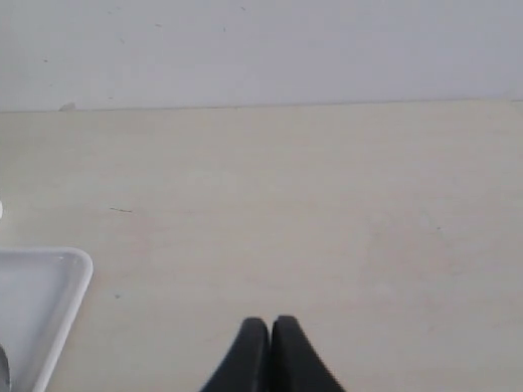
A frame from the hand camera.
the tray near x=14, y=291 sideways correction ... Left 19 cm.
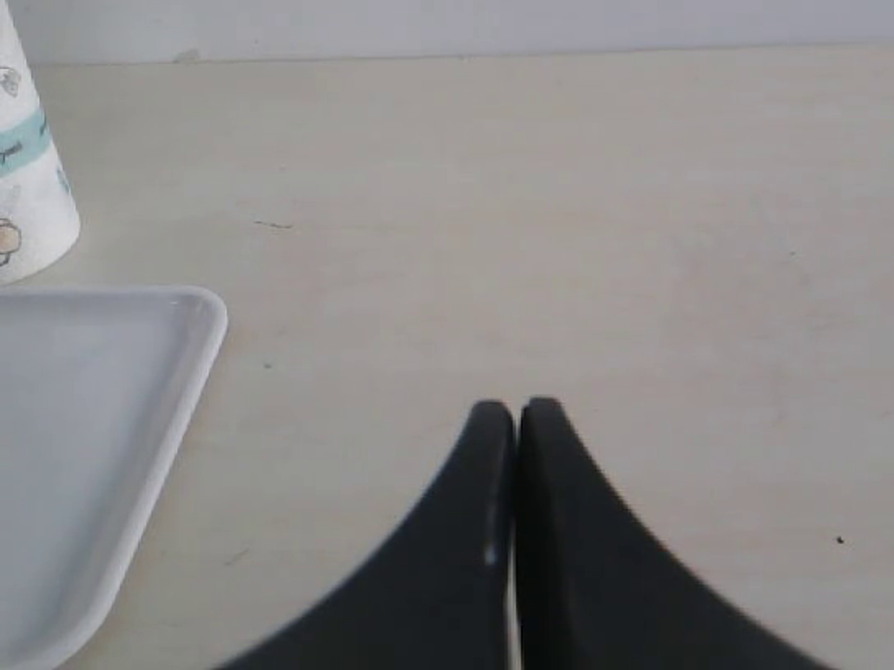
the tray near x=99, y=442 sideways correction ... Left 17 cm.
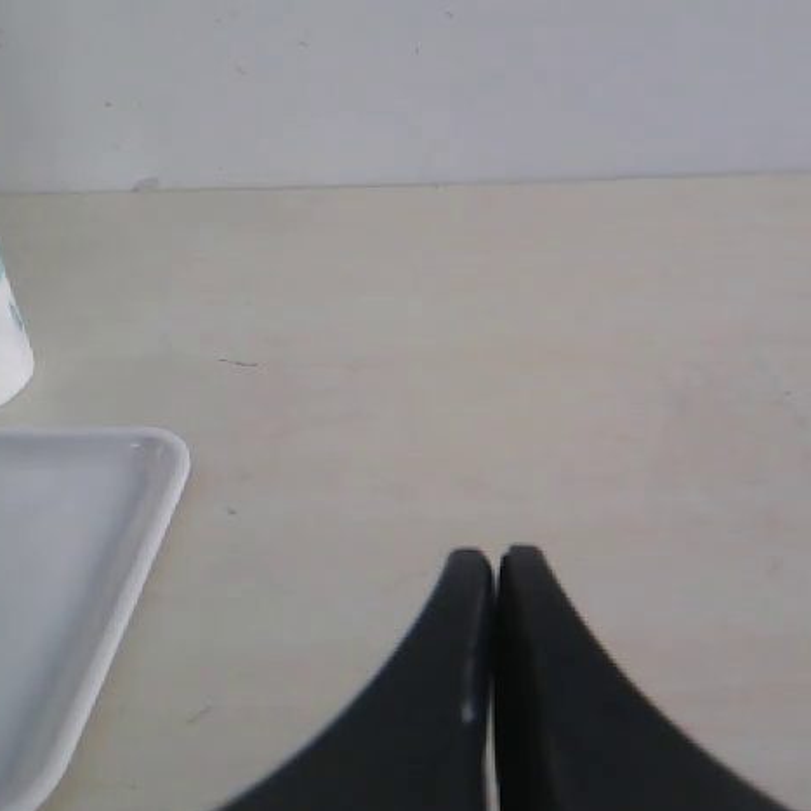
the flat white glossy rectangular tray near x=37, y=610 sideways correction ... Left 17 cm.
